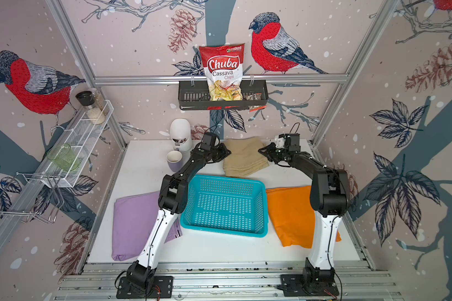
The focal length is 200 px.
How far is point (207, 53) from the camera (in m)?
0.802
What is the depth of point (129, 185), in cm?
105.9
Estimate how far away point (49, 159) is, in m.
0.682
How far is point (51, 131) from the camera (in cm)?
74.1
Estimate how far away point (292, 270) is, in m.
0.812
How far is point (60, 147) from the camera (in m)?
0.716
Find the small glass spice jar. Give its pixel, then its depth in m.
(100, 101), 0.870 m
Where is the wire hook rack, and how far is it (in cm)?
(39, 196), 68.7 cm
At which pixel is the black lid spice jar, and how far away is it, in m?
(87, 98), 0.798 m
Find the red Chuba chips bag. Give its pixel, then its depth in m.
(222, 64), 0.813 m
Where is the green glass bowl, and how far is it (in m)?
(63, 156), 0.684 m
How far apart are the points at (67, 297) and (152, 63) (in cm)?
99.8
